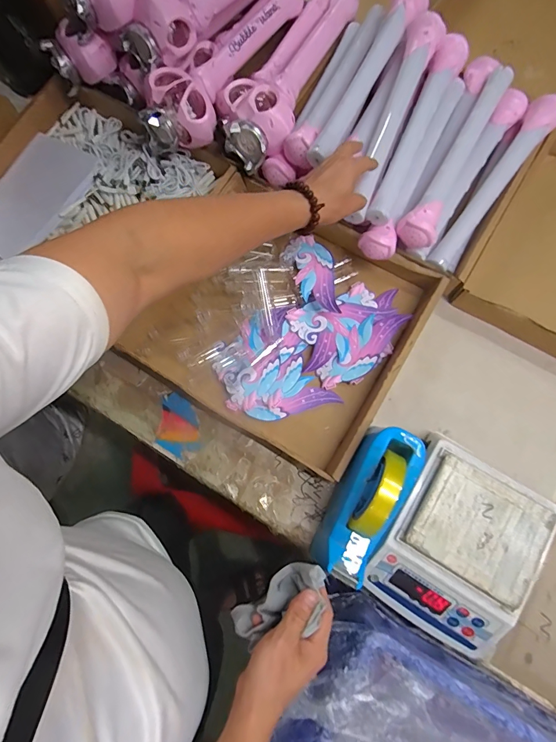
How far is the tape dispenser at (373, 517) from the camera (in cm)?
48.5
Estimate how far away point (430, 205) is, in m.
0.538
